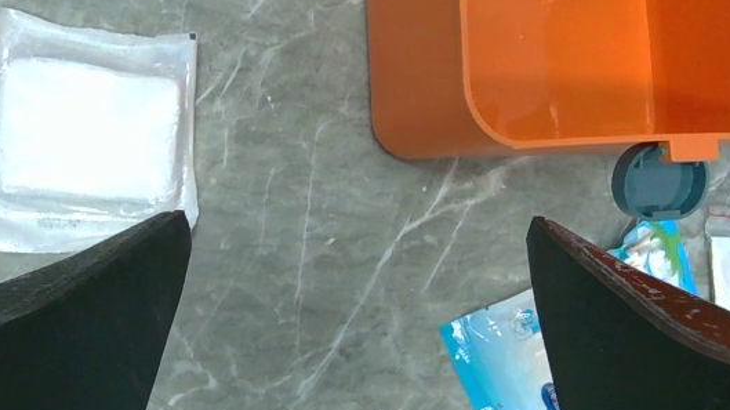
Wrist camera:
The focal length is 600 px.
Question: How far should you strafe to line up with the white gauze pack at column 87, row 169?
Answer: 5.1 in to the left

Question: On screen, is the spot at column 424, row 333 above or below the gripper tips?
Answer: below

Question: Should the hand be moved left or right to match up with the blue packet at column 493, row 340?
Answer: right

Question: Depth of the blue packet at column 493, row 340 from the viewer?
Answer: 13.7 in

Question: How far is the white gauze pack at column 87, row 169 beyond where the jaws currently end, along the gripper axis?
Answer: 3.4 in

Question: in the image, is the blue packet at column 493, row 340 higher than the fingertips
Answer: no

